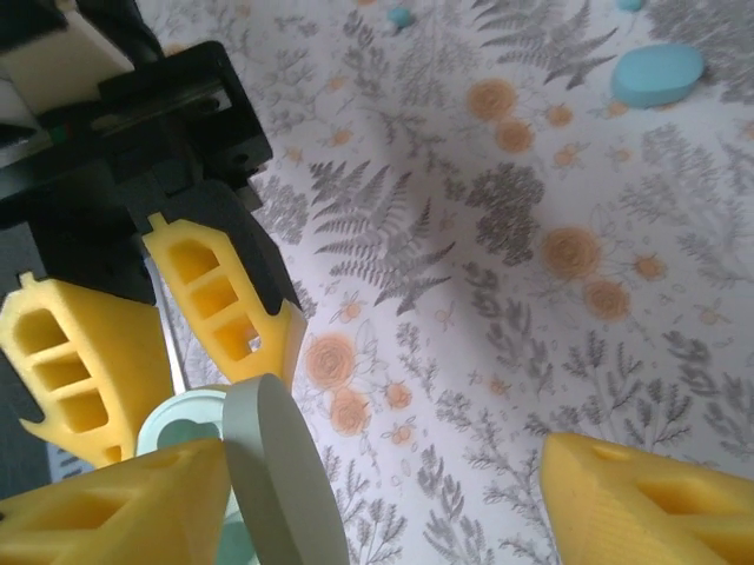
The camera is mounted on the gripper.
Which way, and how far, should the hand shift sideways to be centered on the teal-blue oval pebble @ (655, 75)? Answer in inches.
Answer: right by 8.0 inches
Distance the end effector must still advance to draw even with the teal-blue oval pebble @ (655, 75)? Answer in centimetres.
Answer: 29.7 centimetres
